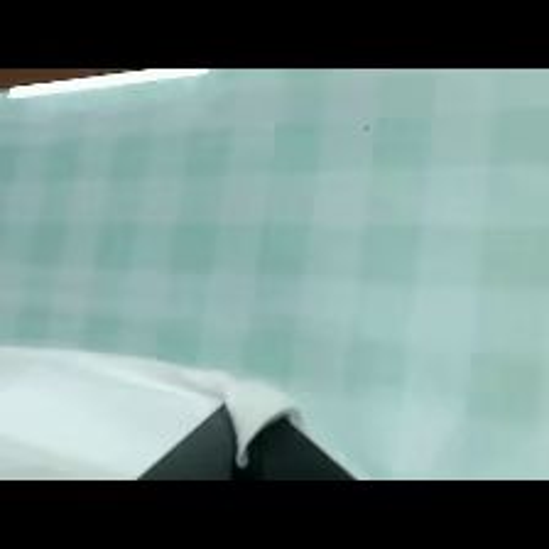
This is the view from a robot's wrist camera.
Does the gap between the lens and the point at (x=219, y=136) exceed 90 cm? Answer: no
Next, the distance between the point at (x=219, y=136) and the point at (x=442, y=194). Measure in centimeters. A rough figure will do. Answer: 19 cm
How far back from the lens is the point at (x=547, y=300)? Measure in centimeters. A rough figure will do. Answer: 36 cm
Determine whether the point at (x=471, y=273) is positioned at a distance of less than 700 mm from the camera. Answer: yes
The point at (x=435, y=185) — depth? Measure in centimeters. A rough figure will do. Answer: 40 cm
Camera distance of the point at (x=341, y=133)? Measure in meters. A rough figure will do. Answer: 0.44 m
